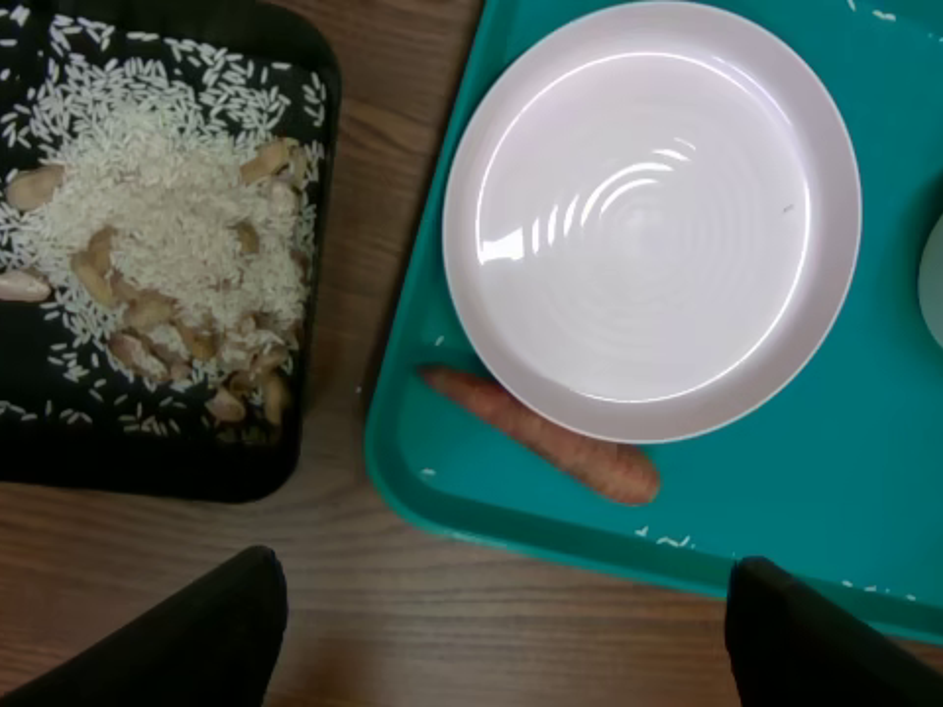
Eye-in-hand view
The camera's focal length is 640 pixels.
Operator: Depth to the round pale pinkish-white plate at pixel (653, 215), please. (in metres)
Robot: About 0.287 metres from the camera.
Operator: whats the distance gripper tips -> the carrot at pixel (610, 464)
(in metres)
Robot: Looks like 0.200 metres.
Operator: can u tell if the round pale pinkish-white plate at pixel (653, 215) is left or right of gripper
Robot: Right!
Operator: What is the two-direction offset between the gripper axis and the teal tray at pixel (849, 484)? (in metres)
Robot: Move the gripper 0.180 metres to the right and 0.136 metres down.
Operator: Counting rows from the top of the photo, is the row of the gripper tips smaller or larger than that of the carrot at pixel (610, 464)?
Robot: The row number is larger for the gripper tips.
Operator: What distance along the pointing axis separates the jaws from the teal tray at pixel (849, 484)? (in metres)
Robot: Roughly 0.200 metres.
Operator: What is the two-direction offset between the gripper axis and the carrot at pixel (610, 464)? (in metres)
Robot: Aligning the claw with the carrot at pixel (610, 464) in the gripper's own frame takes 0.046 metres to the right and 0.099 metres down.
